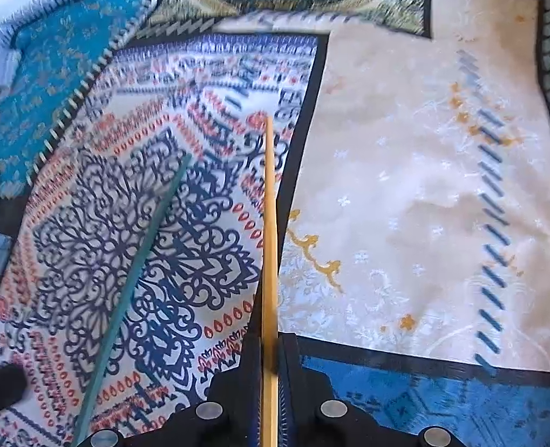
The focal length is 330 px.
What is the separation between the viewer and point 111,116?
0.201 metres

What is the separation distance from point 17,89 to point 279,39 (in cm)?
27.6

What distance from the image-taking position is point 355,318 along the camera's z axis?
5.20 inches

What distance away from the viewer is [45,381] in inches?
5.26

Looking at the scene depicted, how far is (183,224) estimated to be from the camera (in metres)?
0.159

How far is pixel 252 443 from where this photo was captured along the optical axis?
67 millimetres

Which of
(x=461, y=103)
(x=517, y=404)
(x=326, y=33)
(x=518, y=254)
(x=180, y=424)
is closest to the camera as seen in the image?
(x=180, y=424)

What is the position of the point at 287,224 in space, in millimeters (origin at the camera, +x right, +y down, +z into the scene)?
(6, 1, 150)

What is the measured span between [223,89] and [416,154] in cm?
11.8

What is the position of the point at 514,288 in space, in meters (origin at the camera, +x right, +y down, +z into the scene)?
(0.114, 0.027, 0.127)

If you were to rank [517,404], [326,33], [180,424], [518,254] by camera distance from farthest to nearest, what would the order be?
[326,33], [518,254], [517,404], [180,424]

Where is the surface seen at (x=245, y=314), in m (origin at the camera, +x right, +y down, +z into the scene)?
(-0.012, 0.039, 0.139)

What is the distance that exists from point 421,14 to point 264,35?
12.9cm

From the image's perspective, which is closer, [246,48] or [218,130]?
[218,130]

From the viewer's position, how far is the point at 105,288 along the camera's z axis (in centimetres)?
15.1

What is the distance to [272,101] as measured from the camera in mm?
185

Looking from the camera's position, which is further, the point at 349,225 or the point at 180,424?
the point at 349,225

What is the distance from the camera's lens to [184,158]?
17.7cm

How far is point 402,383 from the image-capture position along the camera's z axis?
0.119m

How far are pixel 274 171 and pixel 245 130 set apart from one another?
34 millimetres

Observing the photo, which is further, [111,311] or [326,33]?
[326,33]

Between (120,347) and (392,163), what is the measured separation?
0.526ft

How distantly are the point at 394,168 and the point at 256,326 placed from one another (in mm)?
100
